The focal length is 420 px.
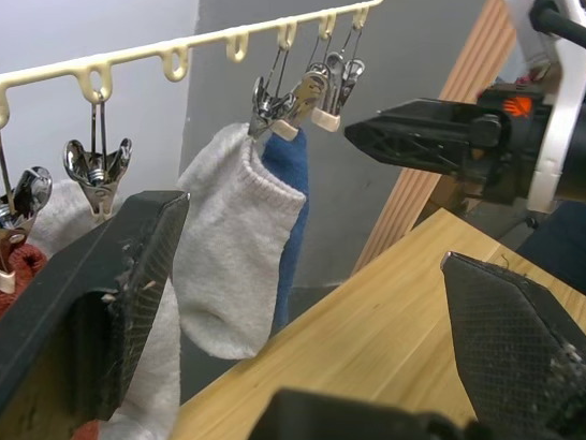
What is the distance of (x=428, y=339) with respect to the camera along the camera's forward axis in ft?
1.317

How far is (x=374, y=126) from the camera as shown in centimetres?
24.1

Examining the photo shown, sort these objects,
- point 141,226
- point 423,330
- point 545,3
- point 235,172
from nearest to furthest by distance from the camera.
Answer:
point 141,226 → point 545,3 → point 235,172 → point 423,330

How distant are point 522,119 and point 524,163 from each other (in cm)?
2.1

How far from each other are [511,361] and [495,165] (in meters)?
0.152

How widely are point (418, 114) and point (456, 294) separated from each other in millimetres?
150

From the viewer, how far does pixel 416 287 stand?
45.6 cm

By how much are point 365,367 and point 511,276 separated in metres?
0.302

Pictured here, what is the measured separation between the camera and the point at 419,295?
446mm

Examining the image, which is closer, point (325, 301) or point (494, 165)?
point (494, 165)

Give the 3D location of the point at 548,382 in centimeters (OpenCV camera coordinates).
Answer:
(4.1, 2.6, 6.7)

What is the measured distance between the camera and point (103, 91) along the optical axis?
15.1cm

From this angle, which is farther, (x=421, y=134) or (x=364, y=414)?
(x=421, y=134)

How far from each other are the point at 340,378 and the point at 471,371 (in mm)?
281

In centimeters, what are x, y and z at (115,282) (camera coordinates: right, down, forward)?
(-2.7, 0.9, 6.3)

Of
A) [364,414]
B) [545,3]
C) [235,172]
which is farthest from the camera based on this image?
[235,172]

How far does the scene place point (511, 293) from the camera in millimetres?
79

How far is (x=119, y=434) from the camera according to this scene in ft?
0.822

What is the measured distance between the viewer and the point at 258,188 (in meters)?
0.259

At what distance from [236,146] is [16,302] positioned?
0.673 feet

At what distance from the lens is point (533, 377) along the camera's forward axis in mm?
70

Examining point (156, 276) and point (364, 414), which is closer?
point (364, 414)

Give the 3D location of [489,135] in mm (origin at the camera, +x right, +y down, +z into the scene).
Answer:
(93, -40, 199)
